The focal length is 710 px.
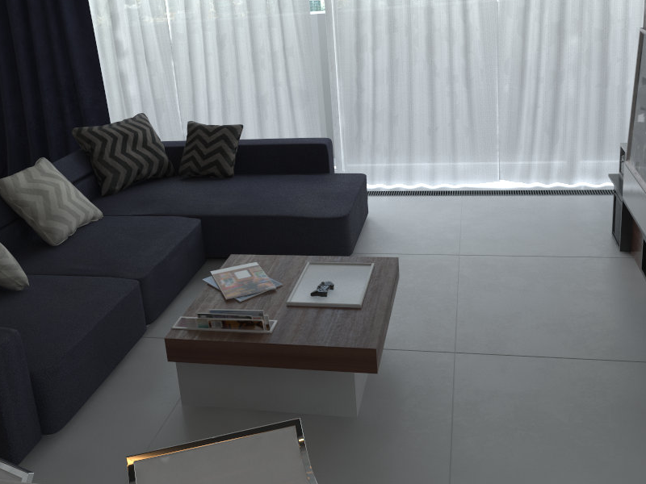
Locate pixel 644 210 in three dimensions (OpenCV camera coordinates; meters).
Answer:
(1.49, -0.15, 3.37)

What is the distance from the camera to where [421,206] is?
489 cm

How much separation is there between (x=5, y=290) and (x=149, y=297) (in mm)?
657

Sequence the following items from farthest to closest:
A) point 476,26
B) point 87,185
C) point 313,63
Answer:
point 313,63 > point 476,26 > point 87,185

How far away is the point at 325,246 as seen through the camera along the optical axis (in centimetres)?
404

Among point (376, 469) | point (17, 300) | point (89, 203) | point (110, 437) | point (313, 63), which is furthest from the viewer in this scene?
point (313, 63)

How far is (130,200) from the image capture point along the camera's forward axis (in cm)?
440

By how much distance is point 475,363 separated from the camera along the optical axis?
3.05 meters

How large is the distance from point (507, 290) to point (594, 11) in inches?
86.3

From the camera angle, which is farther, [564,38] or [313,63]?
[313,63]

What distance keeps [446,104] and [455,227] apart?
41.6 inches

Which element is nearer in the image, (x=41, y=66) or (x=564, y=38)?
(x=564, y=38)

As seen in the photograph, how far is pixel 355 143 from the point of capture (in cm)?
526

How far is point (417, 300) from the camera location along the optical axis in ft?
11.8

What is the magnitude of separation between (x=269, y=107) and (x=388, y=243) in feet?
5.48

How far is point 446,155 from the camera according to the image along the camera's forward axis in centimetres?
519

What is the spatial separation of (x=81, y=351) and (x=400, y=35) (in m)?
3.18

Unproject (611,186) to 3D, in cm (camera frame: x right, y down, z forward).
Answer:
(199, -39, 500)

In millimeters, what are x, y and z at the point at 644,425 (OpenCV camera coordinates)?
(1123, 636, 2617)

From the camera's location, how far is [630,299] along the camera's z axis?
3.48 meters

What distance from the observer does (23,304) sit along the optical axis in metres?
3.10

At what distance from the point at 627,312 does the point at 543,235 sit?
98cm

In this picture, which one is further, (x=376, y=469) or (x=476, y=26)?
(x=476, y=26)
